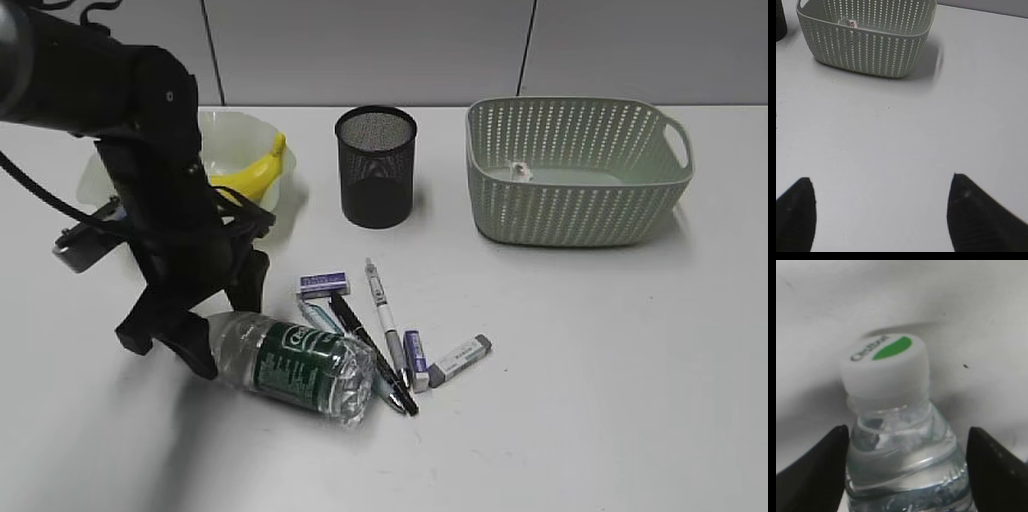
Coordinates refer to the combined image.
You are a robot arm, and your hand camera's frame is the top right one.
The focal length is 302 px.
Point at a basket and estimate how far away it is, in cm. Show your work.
Pixel: (866, 37)
Edge pixels: (805, 39), (925, 39)
Size in pixels = 925 - 805 = 120 px
Physical size ≈ 18.8 cm
Distance from the camera = focal length · physical size / size in pixels = 302 · 18.8 / 120 = 47.3 cm
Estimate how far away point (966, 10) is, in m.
0.650
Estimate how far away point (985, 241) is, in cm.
8.6
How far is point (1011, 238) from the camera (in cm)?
7.7
